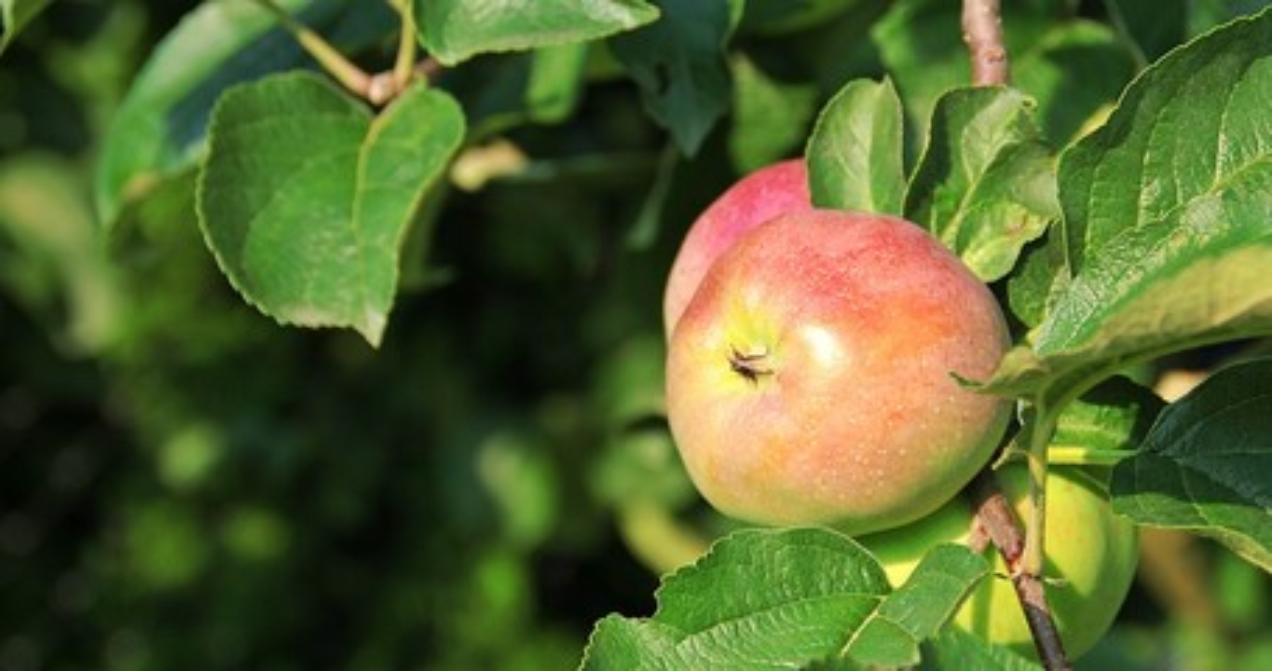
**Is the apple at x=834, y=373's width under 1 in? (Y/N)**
N.

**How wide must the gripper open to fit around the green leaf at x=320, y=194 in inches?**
2 in.

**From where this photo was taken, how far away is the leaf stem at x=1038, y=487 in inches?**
27 in.

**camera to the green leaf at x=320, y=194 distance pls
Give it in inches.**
32 in.

